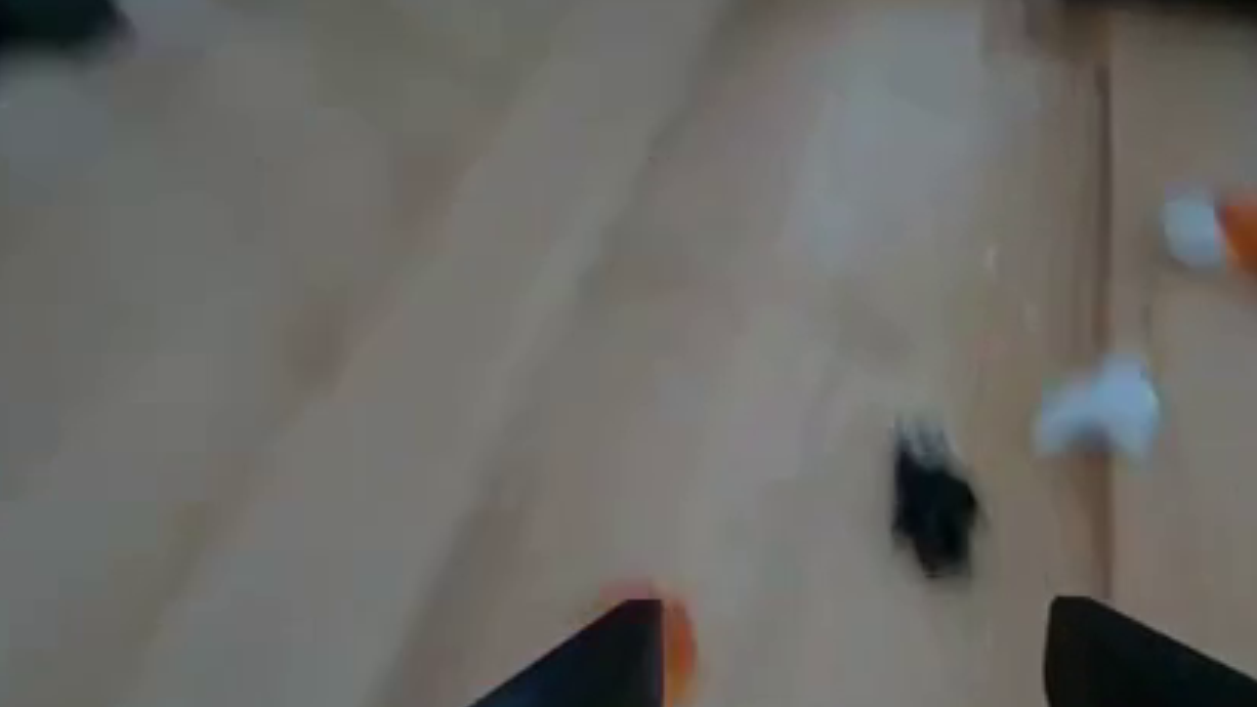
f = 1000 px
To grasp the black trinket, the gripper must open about two centimetres.
